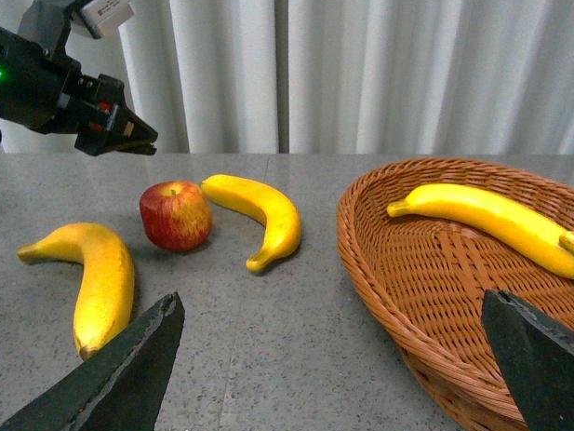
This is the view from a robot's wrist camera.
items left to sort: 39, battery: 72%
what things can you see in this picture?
bananas, a red apple, a woven basket, a grey table, a white curtain, grippers

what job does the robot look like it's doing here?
probably putting fruit in a basket

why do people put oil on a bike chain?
it cuts down friction and helps keep the chain from rusting.

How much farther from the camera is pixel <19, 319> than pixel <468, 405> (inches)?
4.2

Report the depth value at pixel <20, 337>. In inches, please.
11.5

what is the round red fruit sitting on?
the grey table

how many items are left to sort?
39 items

